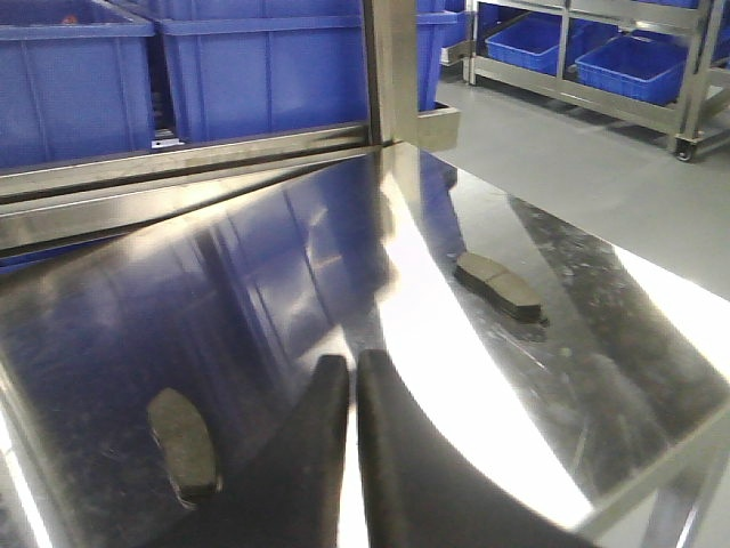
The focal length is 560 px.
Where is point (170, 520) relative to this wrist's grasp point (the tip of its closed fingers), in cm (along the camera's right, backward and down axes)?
(-11.4, -23.5, 13.9)

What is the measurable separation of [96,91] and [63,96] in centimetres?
3.7

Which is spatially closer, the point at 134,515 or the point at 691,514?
the point at 134,515

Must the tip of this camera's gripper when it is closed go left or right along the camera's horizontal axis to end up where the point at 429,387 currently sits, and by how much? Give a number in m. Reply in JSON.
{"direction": "right", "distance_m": 0.059}

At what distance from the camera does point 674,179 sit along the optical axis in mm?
2380

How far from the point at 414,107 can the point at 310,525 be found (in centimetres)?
82.0

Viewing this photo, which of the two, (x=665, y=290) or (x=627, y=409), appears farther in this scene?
(x=665, y=290)

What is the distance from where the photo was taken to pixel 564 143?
2.76 meters

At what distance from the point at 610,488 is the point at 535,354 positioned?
121 millimetres

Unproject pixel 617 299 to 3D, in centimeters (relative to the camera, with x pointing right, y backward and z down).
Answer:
(23.8, -50.9, 4.5)

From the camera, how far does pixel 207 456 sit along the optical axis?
1.245ft

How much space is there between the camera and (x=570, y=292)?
52.1cm

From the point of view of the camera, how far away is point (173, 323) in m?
0.53

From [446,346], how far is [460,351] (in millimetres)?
12

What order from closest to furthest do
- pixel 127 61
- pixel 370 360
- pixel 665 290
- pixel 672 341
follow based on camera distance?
pixel 370 360 < pixel 672 341 < pixel 665 290 < pixel 127 61

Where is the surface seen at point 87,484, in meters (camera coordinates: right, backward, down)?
(-0.178, -0.382, 0.158)

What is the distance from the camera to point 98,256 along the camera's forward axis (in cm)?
64.1

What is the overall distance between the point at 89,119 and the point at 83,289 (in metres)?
0.23

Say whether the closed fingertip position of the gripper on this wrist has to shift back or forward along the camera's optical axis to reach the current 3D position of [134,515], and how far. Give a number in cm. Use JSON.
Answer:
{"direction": "forward", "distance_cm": 24.0}

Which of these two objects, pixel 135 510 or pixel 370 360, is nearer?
pixel 370 360

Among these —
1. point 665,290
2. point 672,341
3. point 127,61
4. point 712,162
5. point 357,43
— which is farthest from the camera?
point 712,162

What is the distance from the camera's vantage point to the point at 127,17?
0.74m

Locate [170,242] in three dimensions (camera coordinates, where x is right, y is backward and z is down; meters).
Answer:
(-0.212, -0.658, -0.008)

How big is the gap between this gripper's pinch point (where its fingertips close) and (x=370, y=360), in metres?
0.008

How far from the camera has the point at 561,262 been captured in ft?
1.85

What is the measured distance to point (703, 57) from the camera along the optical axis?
230.5 centimetres

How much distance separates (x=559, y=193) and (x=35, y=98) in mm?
2079
